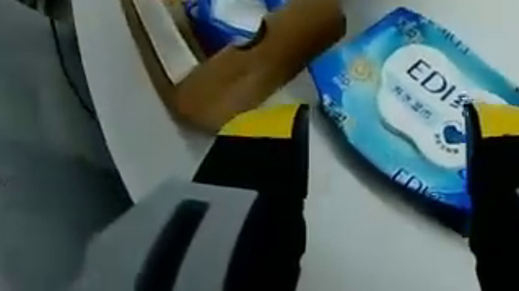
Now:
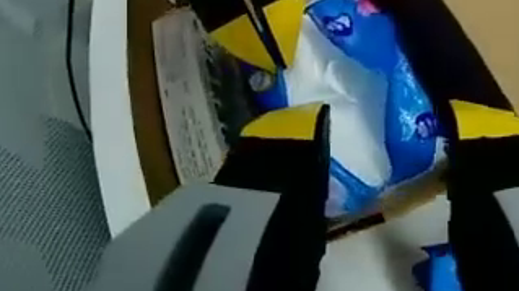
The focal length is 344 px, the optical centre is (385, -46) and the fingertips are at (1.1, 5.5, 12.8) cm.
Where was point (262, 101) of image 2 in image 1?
[198, 22]
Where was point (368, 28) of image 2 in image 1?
out of view
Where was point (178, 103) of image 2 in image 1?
[161, 36]
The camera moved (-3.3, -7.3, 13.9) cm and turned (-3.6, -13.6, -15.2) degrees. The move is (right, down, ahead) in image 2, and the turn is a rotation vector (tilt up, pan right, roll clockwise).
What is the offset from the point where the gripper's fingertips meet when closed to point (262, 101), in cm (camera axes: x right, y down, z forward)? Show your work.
Same point in image 1: (198, 22)
Lens distortion: too large to triangulate
Depth ≈ 15.9 cm
Right of the camera ≈ -6.4 cm
Down from the camera ≈ 7.6 cm
From the fingertips = (right, down, depth) − fingertips = (-6.4, 7.6, 15.9) − (1.1, 5.5, 12.8) = (-7.5, 2.1, 3.1) cm
Between the fingers? no
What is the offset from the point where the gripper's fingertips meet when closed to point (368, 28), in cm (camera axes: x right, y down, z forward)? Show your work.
Same point in image 1: out of view, so can't triangulate
Depth ≈ 18.0 cm
Right of the camera = (x − centre x) × depth / focal length = (368 − 385) × 18.0 / 344 = -0.9 cm
Down from the camera = (y − centre y) × depth / focal length = (28 − (-46)) × 18.0 / 344 = 3.9 cm
From the fingertips = (right, down, depth) − fingertips = (-0.9, 3.9, 18.0) − (1.1, 5.5, 12.8) = (-2.0, -1.6, 5.2) cm
Between the fingers? no
